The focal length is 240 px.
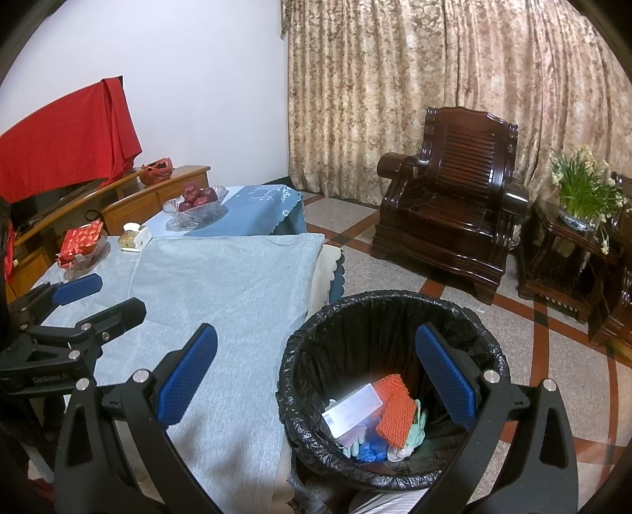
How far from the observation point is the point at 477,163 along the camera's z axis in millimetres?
1278

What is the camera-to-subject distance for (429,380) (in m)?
0.40

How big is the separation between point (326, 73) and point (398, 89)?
0.73 m

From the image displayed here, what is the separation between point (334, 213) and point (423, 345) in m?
2.03

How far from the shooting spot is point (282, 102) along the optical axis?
86.33 inches

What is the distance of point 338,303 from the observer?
402 mm

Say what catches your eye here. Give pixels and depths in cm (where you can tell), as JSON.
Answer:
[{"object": "flower stand", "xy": [581, 221]}, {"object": "white box", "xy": [353, 409], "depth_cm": 37.7}, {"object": "black-lined trash bin", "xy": [395, 312], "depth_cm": 41.6}, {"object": "orange foam net", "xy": [395, 411]}, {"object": "dark wooden armchair", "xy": [454, 206], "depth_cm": 128.2}]

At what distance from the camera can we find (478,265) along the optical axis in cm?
101.6

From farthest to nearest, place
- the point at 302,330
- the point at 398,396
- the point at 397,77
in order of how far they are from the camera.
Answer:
1. the point at 397,77
2. the point at 398,396
3. the point at 302,330

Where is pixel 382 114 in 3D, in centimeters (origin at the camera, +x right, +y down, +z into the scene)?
(56.5, -124.2, 175.7)

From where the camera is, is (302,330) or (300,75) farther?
(300,75)

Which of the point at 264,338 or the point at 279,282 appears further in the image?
the point at 279,282

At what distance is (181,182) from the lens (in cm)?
136.9

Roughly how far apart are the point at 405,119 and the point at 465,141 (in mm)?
576

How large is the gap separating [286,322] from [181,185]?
1.45 meters

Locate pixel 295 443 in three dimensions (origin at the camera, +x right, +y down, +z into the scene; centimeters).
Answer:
(-2.5, 21.4, 22.1)

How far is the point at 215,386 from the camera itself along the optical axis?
0.977 feet

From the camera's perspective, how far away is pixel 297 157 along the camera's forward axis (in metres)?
2.52
